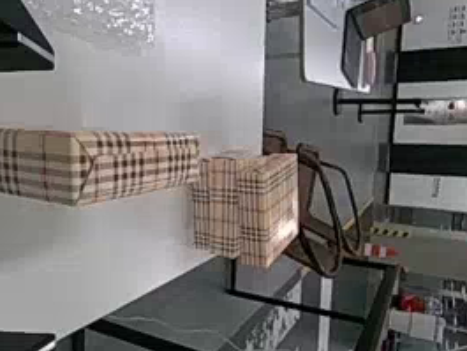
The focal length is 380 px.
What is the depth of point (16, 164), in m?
0.168
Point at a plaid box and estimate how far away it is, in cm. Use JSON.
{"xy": [53, 166], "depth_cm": 15.8}
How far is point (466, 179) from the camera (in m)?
8.560
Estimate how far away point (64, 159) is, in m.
0.156
